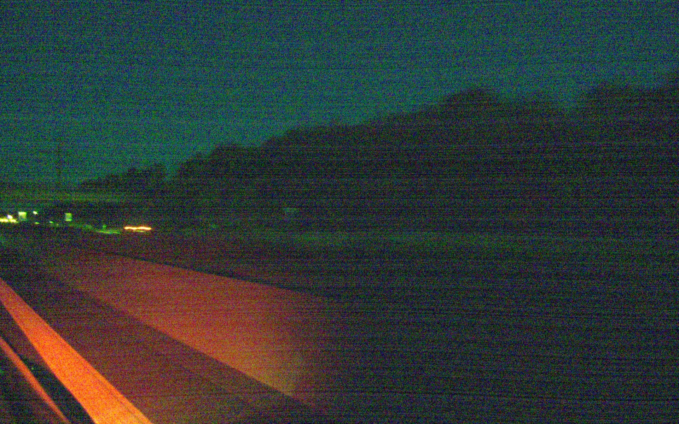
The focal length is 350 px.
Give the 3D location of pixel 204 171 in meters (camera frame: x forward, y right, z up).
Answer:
(61.31, -22.60, 6.58)

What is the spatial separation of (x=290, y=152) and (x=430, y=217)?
93.1 ft

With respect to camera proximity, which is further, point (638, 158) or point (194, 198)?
point (194, 198)

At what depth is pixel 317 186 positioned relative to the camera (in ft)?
132

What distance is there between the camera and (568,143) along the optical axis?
24.4 meters

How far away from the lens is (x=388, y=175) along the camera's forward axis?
30868 mm

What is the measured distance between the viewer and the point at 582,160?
23464 millimetres

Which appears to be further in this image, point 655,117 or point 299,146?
point 299,146

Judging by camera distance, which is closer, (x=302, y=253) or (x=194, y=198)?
(x=302, y=253)

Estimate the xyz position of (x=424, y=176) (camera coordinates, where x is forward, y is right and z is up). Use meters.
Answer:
(32.37, 8.26, 3.10)

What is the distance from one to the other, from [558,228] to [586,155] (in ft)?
16.7

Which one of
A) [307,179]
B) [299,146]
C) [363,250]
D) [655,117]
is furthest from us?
[299,146]

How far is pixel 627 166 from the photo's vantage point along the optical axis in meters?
22.7

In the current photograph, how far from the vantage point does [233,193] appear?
52.2m

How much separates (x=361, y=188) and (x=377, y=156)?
5.73 metres

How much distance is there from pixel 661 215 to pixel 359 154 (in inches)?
978

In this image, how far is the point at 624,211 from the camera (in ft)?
71.1

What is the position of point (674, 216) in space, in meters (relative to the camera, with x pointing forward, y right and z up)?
(20.53, 19.79, -0.33)

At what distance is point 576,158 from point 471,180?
708 cm

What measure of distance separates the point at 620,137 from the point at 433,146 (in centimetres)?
1349

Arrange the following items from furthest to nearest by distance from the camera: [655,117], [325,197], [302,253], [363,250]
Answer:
[325,197], [655,117], [302,253], [363,250]

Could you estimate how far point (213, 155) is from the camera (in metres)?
60.7

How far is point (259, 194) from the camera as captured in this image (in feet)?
155
